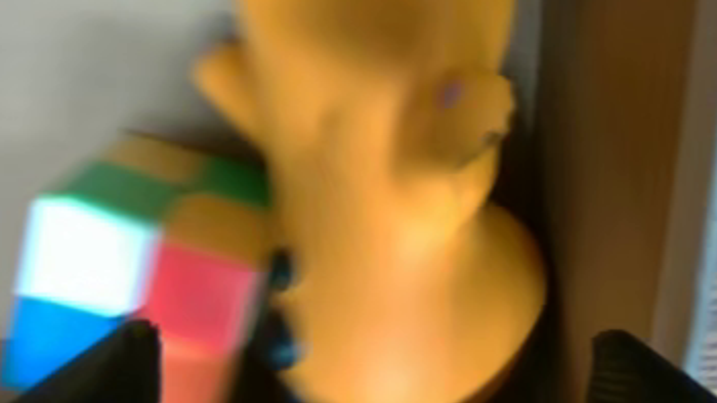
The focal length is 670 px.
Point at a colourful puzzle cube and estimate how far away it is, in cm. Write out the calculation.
Location: (144, 238)
Edges: (24, 247), (256, 308)
Apparent size = √((256 - 24)² + (308 - 247)²) = 240 px
Real size ≈ 5.4 cm
Distance from the camera = focal length × real size / apparent size = 670 × 5.4 / 240 = 15.1 cm
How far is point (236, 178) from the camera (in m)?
0.180
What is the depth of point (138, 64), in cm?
18.9
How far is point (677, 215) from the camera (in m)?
0.095
